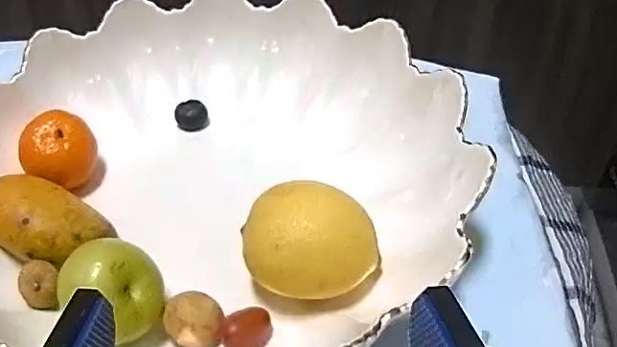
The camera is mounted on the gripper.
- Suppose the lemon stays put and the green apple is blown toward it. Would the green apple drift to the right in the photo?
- yes
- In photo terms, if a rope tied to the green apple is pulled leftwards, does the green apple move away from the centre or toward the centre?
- away from the centre
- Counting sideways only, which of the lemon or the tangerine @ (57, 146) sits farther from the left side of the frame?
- the lemon
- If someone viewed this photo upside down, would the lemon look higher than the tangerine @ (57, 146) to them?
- yes
